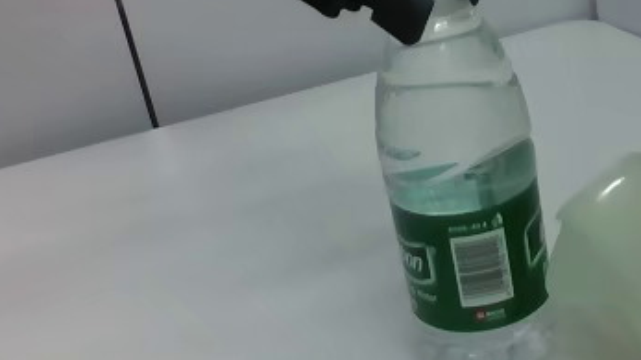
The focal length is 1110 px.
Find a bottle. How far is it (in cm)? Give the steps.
Position in the image: (451, 104)
Opposite edges: (383, 168), (531, 143)
Size in pixels = √((531 - 383)² + (168 - 143)²) = 150 px
Actual size ≈ 5.7 cm
Depth = focal length × actual size / size in pixels = 1110 × 5.7 / 150 = 42.2 cm
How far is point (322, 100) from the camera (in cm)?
82.4
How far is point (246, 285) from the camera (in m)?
0.58
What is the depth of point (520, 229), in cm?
43.2
